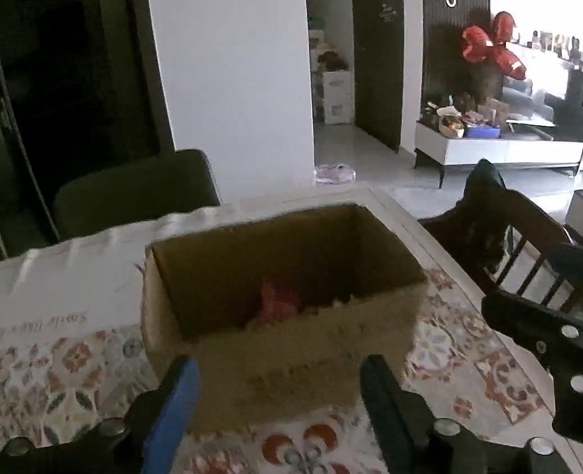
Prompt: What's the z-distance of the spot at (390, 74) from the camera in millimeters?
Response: 2669

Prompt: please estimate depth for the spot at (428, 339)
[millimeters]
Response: 397

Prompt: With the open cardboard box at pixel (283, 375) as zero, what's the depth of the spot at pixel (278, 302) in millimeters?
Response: 117

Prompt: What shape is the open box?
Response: Rectangular

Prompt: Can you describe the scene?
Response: An open brown cardboard box with something reddish inside sits on a table with a patterned covering. Two dark gripper fingers reach in from the bottom of the view. Dark chairs stand around the table, with white partitions and a cluttered white surface behind.

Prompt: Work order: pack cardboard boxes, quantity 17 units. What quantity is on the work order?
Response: 17 units

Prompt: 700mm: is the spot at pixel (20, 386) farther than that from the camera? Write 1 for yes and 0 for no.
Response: 0

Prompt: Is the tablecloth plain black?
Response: No, the tablecloth is light with a repeating reddish and grey pattern.

